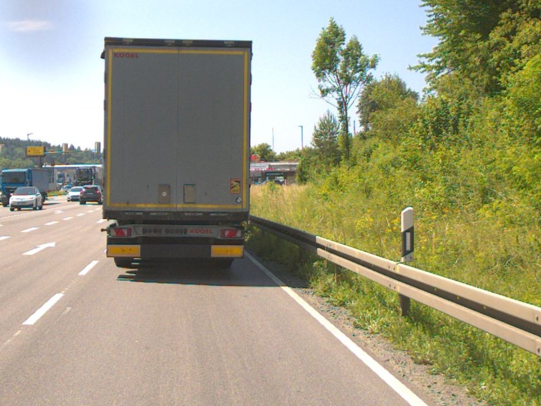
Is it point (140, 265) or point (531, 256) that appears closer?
point (531, 256)

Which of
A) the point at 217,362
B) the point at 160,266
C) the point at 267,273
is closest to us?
the point at 217,362

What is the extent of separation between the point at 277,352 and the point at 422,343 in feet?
4.66

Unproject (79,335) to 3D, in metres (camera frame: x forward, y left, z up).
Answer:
(9.53, 2.05, -1.35)

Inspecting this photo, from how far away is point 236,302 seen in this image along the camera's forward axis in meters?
12.5

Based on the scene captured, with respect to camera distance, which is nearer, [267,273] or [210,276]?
[210,276]

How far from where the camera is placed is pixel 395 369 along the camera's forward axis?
26.0 feet

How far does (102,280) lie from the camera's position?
49.4 feet

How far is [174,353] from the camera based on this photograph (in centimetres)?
845

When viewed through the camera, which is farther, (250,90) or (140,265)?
(140,265)

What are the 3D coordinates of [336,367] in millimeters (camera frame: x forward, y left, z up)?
(8086, -583, -1394)

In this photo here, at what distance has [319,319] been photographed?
10957 millimetres

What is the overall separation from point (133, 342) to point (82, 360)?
1005 mm

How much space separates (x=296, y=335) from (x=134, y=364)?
236cm

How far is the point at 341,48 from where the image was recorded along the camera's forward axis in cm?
4751

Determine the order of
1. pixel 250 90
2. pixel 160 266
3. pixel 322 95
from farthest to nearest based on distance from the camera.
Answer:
pixel 322 95, pixel 160 266, pixel 250 90

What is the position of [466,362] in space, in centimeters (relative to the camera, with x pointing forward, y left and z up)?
(776, -165, -128)

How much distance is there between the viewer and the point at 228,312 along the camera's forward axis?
454 inches

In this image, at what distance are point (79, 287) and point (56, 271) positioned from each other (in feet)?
8.59

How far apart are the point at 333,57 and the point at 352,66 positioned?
1492 millimetres

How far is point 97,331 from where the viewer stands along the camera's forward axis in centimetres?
981

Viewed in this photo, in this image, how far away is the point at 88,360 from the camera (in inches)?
318

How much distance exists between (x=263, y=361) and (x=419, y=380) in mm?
1424
